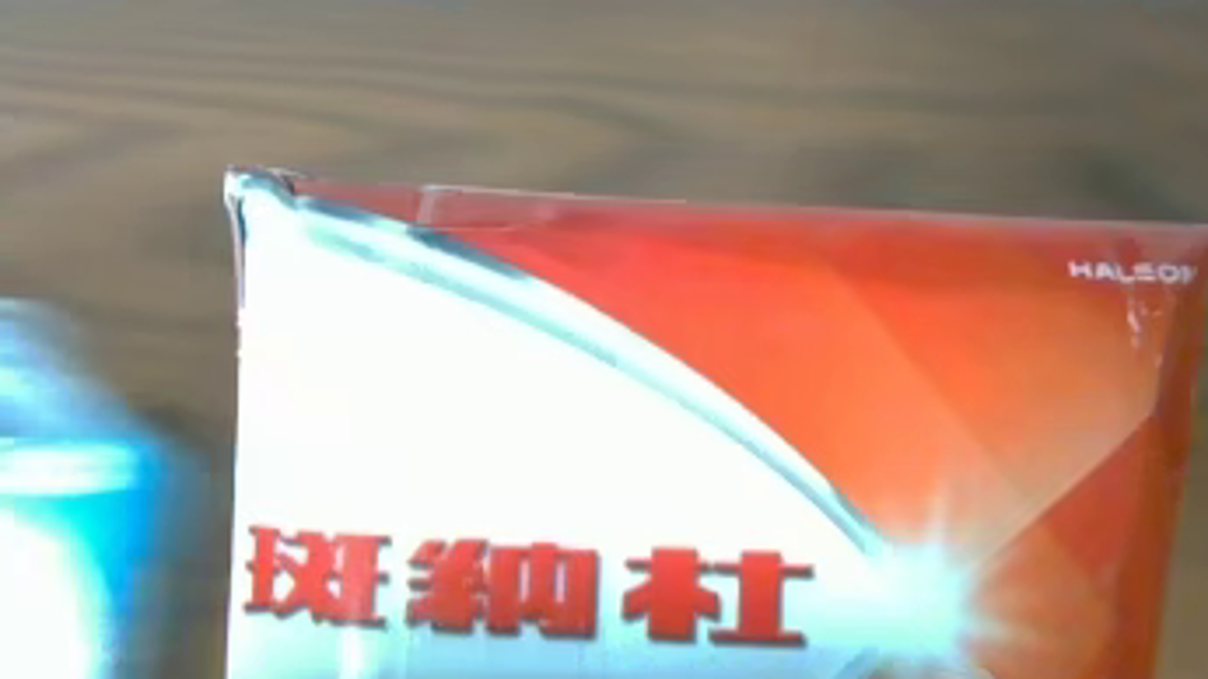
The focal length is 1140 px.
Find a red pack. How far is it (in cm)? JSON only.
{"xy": [712, 470], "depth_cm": 7.4}
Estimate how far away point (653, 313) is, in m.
0.075
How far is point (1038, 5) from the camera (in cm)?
38.1
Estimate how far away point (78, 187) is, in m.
0.414
